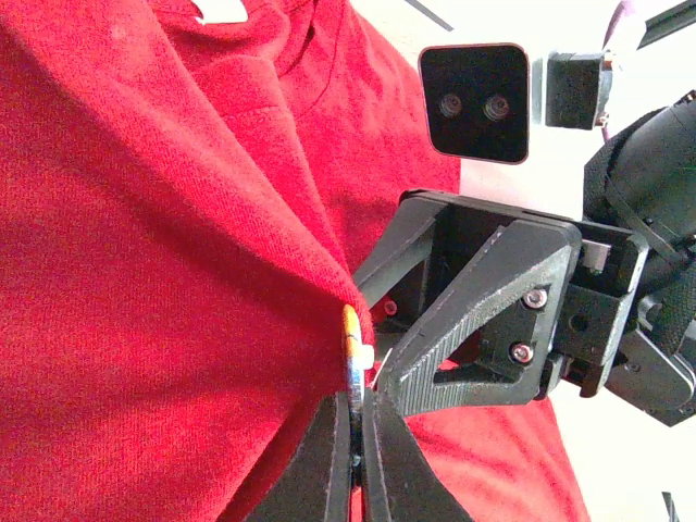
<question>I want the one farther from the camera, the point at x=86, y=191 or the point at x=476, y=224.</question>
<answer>the point at x=476, y=224</answer>
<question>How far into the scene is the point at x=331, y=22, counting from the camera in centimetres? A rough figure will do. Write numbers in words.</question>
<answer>twenty-five centimetres</answer>
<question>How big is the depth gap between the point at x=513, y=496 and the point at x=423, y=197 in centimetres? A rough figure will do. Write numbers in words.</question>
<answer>nine centimetres</answer>
